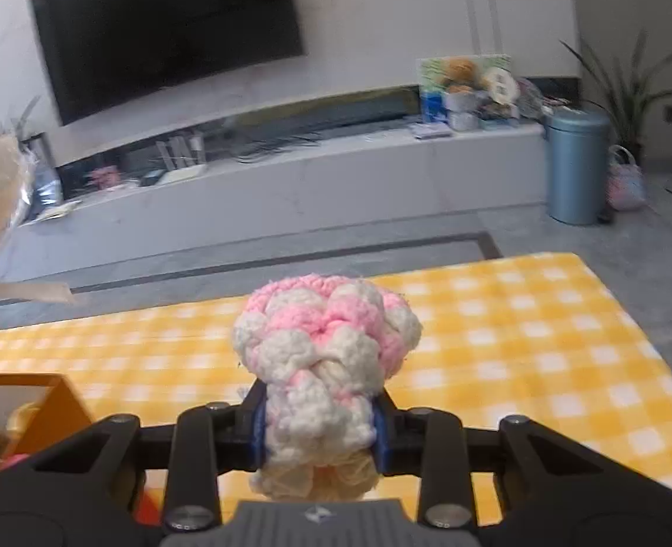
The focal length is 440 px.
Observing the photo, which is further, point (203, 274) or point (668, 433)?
point (203, 274)

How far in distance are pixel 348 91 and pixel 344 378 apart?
1.796 meters

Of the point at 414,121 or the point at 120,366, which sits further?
the point at 414,121

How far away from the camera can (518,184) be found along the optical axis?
1614mm

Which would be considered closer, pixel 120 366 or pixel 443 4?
pixel 120 366

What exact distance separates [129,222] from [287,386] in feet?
6.262

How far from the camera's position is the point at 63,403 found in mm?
306

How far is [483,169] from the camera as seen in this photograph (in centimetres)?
159.7

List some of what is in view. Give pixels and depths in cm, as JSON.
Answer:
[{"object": "long white TV bench", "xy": [268, 188], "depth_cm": 168.2}, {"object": "checked cloth", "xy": [532, 335], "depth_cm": 41.9}, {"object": "blue-grey bin", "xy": [575, 164], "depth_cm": 136.2}, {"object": "orange box", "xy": [52, 394], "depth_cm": 29.5}]

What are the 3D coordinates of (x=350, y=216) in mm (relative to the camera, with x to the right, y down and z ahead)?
(56, -222, 1724)

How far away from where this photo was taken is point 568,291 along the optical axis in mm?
468

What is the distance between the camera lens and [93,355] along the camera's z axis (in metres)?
0.521

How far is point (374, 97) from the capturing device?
5.704 feet

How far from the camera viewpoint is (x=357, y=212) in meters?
1.712

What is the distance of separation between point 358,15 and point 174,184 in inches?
40.06

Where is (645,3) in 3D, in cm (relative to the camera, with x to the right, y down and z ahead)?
(146.1, -127.3, 137.2)

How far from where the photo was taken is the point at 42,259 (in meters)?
1.881

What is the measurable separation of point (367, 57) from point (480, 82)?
47.2cm
